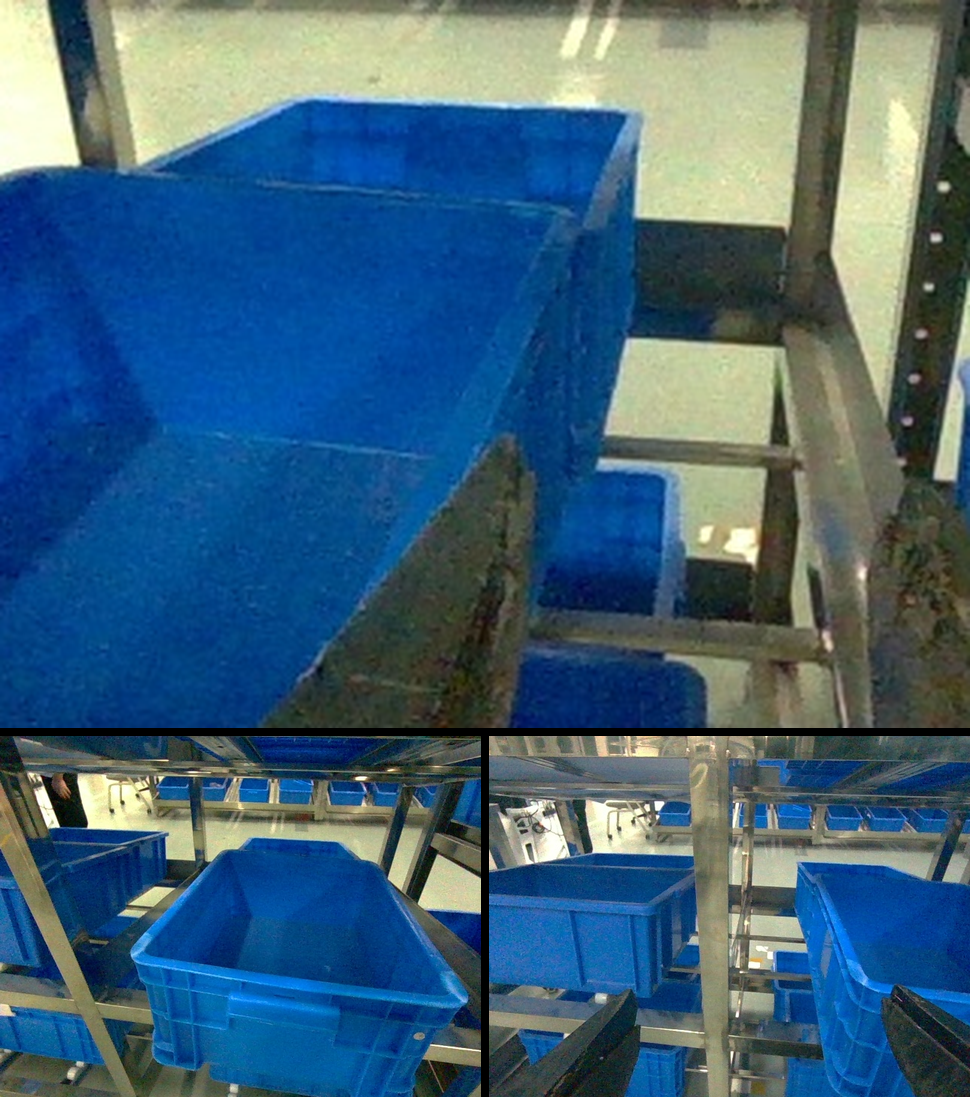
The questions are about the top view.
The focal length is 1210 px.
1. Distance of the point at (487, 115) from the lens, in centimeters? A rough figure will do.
101 centimeters.
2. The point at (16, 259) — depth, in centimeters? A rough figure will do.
68 centimeters.
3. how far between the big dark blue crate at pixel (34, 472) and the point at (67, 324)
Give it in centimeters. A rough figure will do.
9 centimeters.
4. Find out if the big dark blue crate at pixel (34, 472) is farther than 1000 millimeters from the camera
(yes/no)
No.
